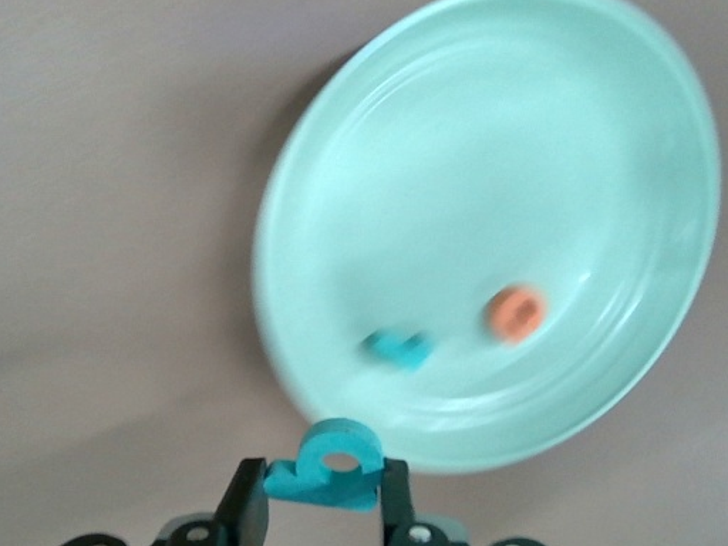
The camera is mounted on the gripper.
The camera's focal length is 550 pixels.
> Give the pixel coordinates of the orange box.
No orange box in view, so I can't say.
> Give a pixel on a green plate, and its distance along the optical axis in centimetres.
column 501, row 121, 22 cm
